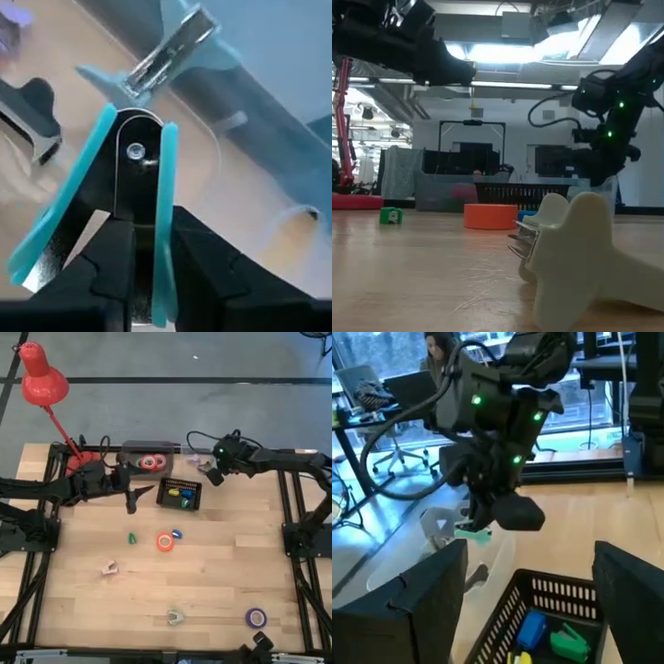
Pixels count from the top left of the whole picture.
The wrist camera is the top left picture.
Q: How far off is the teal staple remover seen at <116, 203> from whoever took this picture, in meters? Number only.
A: 0.097
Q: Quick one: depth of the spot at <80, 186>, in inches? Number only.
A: 4.0
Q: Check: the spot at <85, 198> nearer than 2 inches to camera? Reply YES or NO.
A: NO
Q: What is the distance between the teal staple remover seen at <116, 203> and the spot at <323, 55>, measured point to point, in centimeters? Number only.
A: 14.2
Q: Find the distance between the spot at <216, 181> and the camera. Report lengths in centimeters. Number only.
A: 17.8
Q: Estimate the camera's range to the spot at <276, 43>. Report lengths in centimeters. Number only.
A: 18.6
